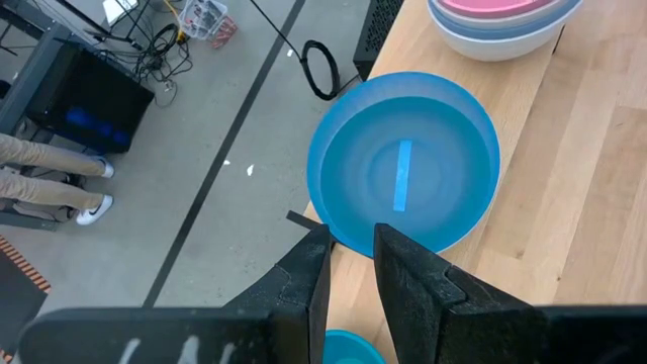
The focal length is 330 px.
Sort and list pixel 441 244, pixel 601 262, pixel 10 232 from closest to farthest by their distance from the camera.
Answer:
pixel 441 244 → pixel 601 262 → pixel 10 232

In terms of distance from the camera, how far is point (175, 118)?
2.06 meters

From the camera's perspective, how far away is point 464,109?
0.954 ft

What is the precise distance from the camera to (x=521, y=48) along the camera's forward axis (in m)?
0.32

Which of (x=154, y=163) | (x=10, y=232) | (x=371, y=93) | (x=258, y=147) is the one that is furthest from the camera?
(x=10, y=232)

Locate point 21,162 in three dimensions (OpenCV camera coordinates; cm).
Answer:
(-160.0, -12.3, 170.1)

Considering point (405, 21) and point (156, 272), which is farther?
point (156, 272)

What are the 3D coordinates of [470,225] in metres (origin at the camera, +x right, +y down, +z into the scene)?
(0.116, 0.032, 0.262)

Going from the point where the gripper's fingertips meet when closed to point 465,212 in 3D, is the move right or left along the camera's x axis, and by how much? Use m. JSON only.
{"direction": "right", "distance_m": 0.108}

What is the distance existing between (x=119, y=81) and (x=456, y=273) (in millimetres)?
2412

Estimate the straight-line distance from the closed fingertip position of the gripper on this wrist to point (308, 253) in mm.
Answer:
32

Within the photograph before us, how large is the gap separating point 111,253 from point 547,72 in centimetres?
222.5

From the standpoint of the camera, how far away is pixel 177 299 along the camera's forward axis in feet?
5.44

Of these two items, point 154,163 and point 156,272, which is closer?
point 156,272

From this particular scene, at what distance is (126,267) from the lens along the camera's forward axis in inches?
72.70

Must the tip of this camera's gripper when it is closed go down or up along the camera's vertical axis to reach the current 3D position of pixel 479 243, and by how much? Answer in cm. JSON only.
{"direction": "down", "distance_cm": 6.3}

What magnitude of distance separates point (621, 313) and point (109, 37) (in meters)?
3.08

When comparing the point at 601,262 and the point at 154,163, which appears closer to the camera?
the point at 601,262

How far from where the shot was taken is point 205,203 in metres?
1.77

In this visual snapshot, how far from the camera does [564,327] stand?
3.5 centimetres

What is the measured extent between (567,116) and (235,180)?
152.7 cm

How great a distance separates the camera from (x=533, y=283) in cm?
42.6

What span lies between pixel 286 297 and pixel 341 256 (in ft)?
1.57

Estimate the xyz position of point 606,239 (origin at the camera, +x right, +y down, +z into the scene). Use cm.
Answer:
(35.6, 6.8, 41.1)

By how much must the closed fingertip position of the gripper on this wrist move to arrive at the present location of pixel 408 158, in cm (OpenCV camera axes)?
(7.3, -4.6, 21.7)

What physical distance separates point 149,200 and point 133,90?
74.1 cm

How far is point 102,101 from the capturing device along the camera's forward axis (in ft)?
6.36
